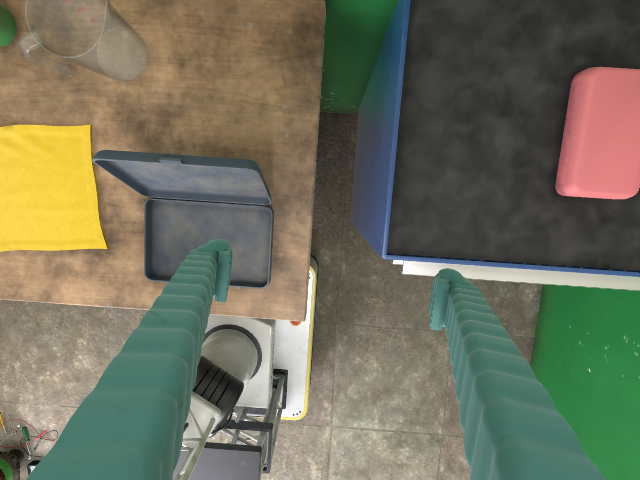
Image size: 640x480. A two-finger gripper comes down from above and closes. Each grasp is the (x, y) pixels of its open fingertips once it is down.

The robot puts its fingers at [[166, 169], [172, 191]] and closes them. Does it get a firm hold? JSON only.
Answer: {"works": false, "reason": "finger_hits_object"}

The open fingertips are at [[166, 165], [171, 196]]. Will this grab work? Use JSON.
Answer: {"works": false, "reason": "finger_hits_object"}

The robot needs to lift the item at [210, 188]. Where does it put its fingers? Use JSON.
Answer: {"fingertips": [[162, 151], [176, 209]]}

